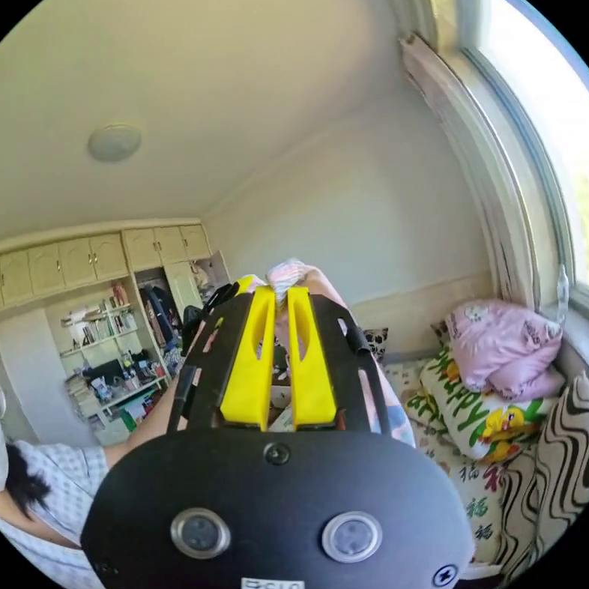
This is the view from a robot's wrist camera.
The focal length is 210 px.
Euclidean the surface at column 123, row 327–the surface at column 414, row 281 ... 3.06 m.
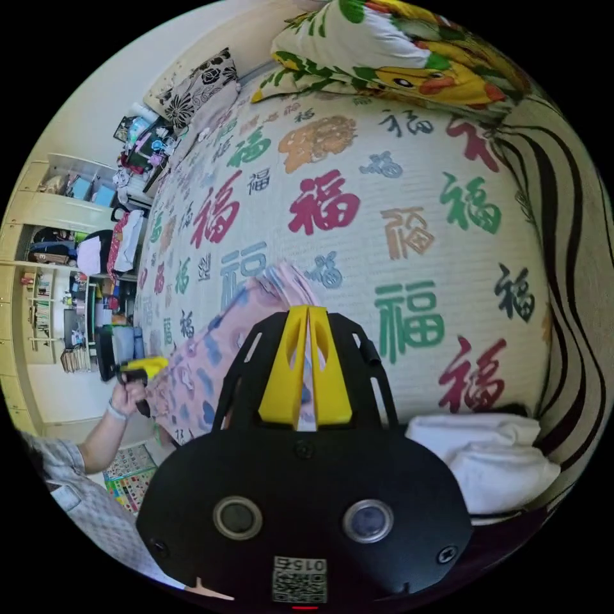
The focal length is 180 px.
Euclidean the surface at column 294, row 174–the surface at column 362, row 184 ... 0.13 m.
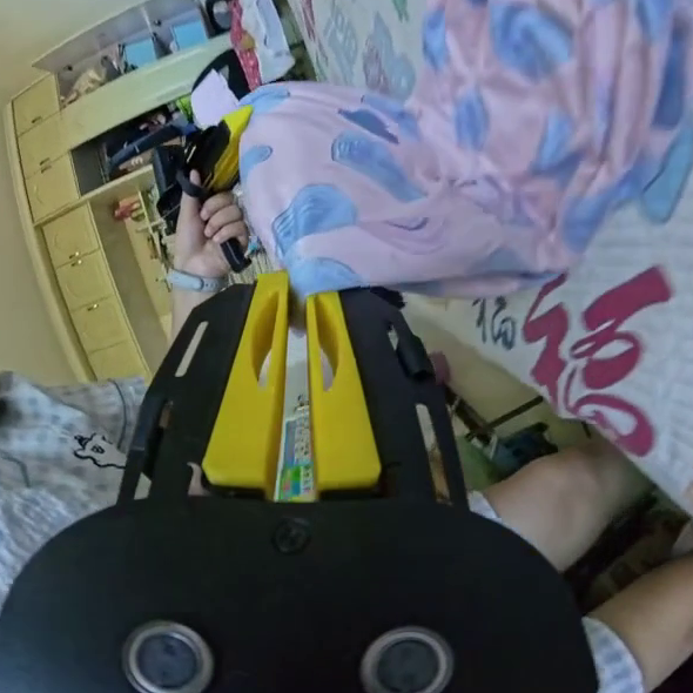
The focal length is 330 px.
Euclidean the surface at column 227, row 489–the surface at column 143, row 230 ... 2.93 m.
